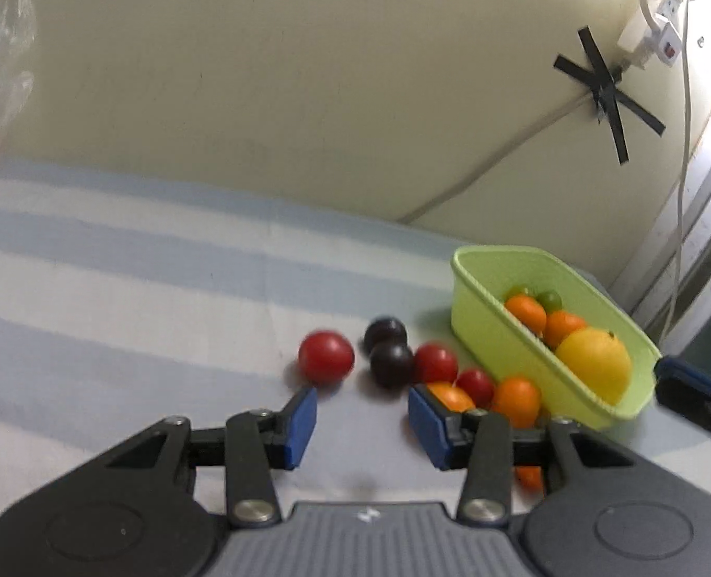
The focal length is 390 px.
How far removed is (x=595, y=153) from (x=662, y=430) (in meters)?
0.358

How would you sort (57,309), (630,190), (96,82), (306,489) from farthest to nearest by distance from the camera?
(630,190) → (96,82) → (57,309) → (306,489)

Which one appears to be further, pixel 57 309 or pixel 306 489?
pixel 57 309

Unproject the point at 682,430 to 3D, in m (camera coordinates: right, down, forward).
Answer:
(0.338, 0.144, 0.276)

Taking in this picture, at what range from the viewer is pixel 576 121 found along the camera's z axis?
0.398 meters

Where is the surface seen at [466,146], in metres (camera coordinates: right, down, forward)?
(0.125, -0.162, 0.408)

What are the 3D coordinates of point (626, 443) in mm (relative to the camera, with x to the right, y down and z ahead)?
(219, 124, 241)

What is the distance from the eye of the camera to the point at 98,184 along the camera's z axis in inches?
12.16

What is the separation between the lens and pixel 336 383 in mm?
214

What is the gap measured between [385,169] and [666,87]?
0.442 m

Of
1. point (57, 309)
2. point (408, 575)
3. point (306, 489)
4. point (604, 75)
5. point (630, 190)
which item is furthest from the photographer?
point (630, 190)

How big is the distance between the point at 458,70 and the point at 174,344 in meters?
0.367

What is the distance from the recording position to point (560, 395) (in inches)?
7.98

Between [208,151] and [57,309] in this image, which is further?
[208,151]

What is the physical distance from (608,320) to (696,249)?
372 millimetres

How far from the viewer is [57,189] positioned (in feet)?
0.912

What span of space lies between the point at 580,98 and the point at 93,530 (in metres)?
0.538

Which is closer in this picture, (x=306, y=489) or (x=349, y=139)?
(x=306, y=489)

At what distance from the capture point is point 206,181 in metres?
0.384

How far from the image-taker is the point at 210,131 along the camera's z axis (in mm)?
355

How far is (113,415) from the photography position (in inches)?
5.89

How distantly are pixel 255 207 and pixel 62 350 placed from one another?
0.238m

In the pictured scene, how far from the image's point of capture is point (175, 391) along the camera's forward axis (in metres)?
0.174
